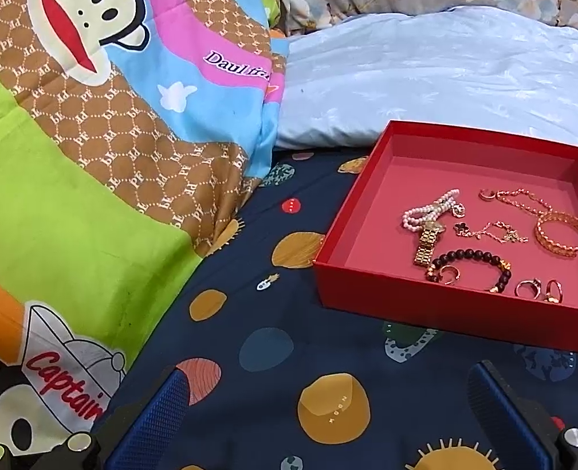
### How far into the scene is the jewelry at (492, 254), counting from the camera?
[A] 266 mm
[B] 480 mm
A

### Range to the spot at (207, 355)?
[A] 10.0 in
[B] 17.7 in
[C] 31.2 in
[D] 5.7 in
A

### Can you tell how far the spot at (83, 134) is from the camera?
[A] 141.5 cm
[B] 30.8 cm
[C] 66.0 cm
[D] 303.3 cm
B

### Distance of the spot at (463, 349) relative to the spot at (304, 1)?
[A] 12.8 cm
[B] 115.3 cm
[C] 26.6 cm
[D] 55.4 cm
B

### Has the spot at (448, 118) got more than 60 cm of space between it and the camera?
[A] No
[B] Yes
A

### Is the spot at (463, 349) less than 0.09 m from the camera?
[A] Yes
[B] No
B

